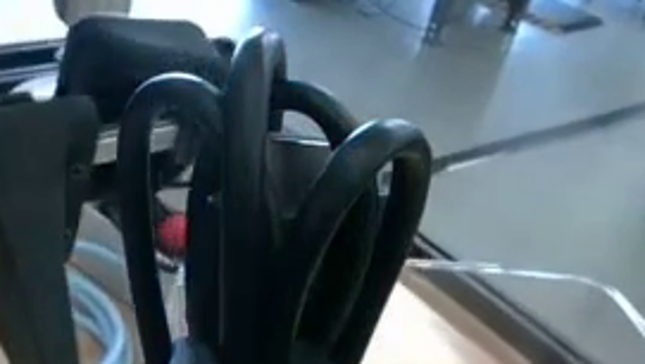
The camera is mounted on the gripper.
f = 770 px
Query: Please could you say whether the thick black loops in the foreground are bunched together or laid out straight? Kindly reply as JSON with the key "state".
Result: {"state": "bunched together"}
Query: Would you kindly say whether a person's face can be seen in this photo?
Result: No, there is no face in view.
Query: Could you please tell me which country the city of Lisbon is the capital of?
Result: Portugal
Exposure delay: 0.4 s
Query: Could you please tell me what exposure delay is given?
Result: The exposure delay given is 0.4 s.
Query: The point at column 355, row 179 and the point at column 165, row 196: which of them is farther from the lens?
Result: the point at column 165, row 196
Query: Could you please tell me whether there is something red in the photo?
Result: Yes, a small red object is partly visible.
